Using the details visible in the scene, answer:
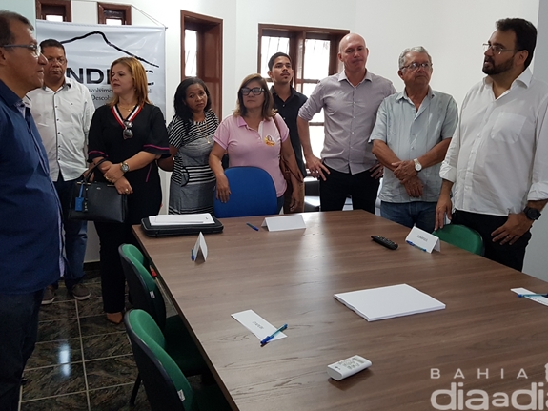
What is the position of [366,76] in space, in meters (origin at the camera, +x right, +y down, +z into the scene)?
(0.62, -0.87, 3.22)

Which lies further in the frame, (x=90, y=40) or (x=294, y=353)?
(x=90, y=40)

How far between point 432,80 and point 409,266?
14.7 ft

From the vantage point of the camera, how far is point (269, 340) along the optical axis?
1.30 meters

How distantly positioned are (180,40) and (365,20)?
2.46m

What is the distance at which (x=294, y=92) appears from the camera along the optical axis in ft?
12.3

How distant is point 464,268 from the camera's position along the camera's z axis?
1.92m

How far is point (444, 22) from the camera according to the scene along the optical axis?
5.57 metres

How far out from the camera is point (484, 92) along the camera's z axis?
7.96 ft

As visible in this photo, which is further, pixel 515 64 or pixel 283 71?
pixel 283 71

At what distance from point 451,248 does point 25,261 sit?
174 cm

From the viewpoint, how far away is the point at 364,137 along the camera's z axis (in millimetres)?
3200

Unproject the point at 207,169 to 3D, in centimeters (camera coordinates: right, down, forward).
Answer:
(-44, -24, 318)

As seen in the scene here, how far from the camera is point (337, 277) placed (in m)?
1.80

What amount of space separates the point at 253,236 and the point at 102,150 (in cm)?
124

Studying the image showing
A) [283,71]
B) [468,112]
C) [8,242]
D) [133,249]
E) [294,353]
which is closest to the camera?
[294,353]

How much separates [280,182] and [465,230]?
49.6 inches

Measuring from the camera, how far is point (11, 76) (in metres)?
1.60

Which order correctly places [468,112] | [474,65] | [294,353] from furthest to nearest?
[474,65] > [468,112] > [294,353]

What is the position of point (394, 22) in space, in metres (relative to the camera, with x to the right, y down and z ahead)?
(1.45, -2.20, 5.74)

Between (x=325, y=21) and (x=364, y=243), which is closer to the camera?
(x=364, y=243)

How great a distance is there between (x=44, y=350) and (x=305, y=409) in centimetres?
234

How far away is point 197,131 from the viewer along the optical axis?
317cm
